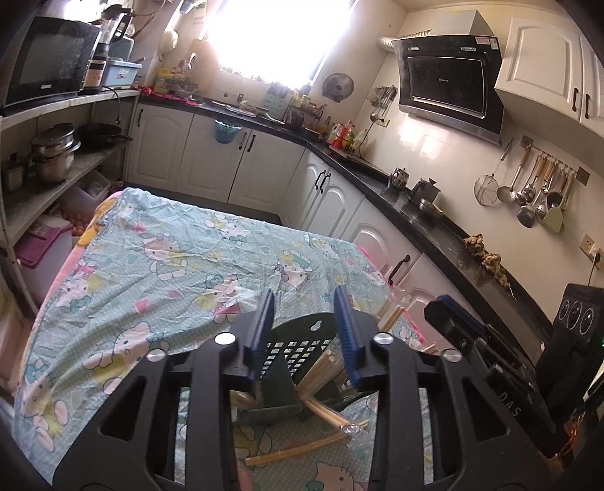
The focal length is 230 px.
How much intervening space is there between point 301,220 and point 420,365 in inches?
56.14

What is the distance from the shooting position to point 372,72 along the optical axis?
1791 millimetres

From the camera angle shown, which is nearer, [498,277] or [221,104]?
[498,277]

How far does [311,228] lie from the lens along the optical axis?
1.357 meters

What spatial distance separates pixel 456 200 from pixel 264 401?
1305 millimetres

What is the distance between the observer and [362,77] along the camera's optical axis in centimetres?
180.5

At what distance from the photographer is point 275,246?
577 millimetres

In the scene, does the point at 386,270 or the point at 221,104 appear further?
the point at 221,104

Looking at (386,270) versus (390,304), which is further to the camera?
(386,270)

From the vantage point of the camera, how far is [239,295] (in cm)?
39.9

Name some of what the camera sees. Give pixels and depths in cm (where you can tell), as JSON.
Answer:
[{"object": "window", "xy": [275, 34]}, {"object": "black perforated utensil holder", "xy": [302, 351], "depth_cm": 25.2}, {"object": "cartoon-print tablecloth", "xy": [158, 264], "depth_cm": 37.1}]

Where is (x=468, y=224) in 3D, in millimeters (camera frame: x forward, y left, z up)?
(988, -871, 87)

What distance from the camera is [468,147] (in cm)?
99.6

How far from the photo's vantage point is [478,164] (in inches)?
36.92

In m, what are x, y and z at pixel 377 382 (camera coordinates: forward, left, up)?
(0.065, -0.025, -0.047)

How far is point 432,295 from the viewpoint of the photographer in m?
0.596

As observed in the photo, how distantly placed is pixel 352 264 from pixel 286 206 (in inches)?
45.18

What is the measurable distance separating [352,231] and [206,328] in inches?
31.54
